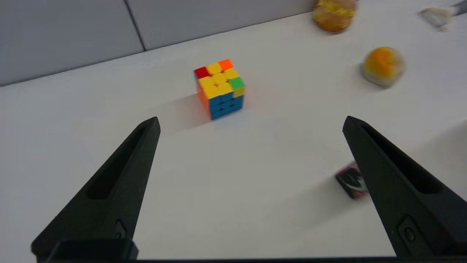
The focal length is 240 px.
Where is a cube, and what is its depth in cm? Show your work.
Pixel: (219, 82)
Edge pixels: (211, 64), (230, 112)
Size in the image = √((230 - 211)² + (112 - 64)²) = 52 px
Actual size ≈ 7.5 cm
Depth = focal length · actual size / size in the image = 240 · 7.5 / 52 = 34.6 cm
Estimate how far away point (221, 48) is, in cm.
43.0
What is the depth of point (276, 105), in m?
0.378
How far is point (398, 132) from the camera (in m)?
0.364
